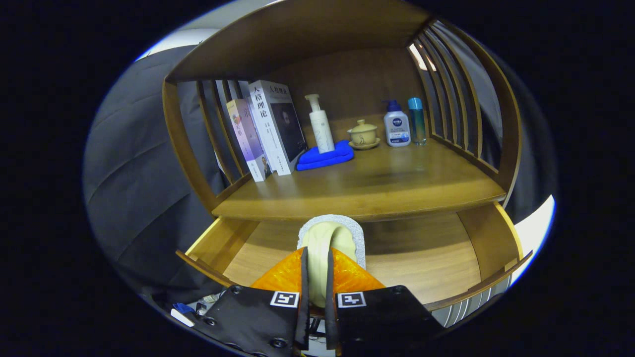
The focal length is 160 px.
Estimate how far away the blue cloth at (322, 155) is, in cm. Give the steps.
Real size ≈ 12.8 cm
Edge pixels: (298, 161), (352, 149)
Apparent size = √((352 - 298)² + (161 - 149)²) = 55 px
Depth = focal length · real size / apparent size = 160 · 12.8 / 55 = 37.2 cm
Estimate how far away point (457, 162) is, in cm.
22.5
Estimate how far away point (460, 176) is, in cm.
18.7
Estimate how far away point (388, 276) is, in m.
0.191
